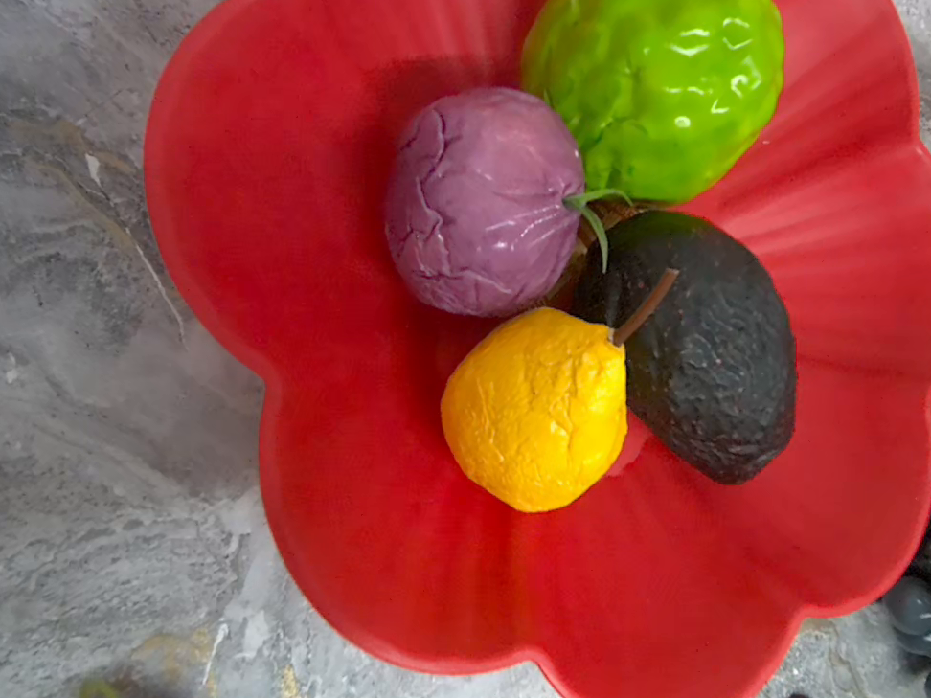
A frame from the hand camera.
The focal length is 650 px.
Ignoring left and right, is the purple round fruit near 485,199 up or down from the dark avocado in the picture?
up
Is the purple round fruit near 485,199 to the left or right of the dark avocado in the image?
left
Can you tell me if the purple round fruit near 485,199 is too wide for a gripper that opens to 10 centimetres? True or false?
false
